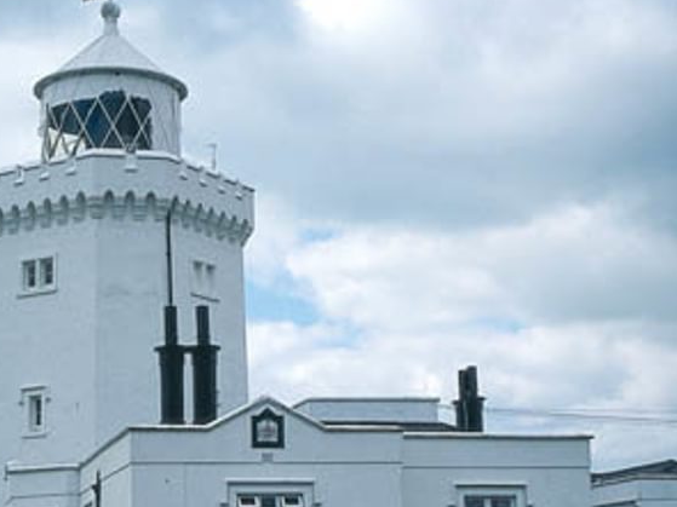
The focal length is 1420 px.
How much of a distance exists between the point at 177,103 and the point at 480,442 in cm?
1438

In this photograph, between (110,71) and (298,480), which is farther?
(110,71)

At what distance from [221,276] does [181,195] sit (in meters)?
2.63

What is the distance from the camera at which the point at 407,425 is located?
36.3 meters

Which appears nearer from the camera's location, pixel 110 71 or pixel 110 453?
pixel 110 453

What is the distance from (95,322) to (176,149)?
21.0ft

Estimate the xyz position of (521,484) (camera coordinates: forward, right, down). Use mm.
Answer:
(30232, 3870, 4907)

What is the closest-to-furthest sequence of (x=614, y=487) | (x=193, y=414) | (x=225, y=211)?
(x=193, y=414) → (x=225, y=211) → (x=614, y=487)

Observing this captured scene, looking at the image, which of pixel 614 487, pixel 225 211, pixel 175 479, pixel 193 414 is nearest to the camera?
pixel 175 479

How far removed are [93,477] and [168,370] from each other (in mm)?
2960

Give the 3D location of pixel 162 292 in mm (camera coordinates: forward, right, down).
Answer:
(35655, -4439, 978)

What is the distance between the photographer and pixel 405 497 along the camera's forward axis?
2940cm

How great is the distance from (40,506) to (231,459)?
23.6 ft

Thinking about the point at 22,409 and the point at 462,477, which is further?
the point at 22,409

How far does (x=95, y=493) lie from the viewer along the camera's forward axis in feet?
100

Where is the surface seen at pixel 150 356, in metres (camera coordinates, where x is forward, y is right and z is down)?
(35.12, -4.68, 2.57)

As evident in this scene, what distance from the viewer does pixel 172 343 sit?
102 feet

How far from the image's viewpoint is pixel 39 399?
35384 millimetres

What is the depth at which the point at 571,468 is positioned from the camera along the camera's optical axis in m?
30.6

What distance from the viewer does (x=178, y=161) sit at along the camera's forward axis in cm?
3665

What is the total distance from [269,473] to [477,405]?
9.22 meters

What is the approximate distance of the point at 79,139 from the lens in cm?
3818

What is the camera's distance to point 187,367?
34614 mm
